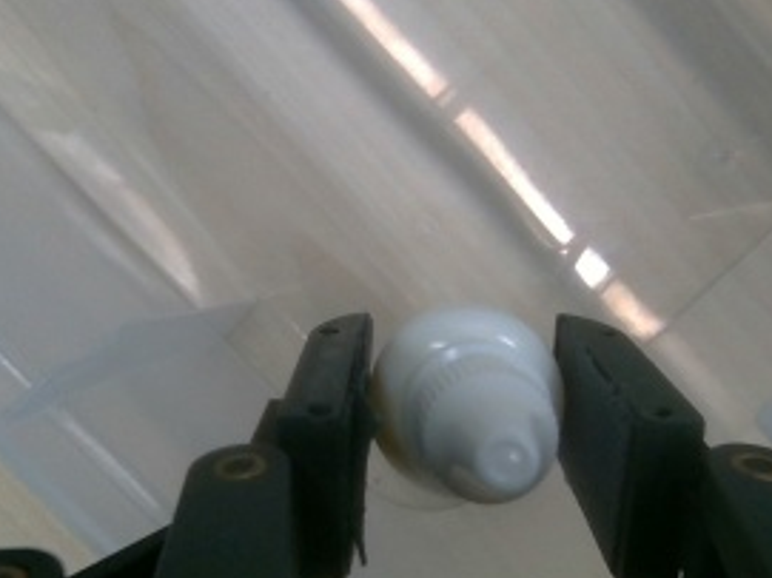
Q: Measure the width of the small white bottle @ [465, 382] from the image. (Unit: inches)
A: roughly 1.0 inches
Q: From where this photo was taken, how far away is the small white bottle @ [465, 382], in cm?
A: roughly 8.1 centimeters
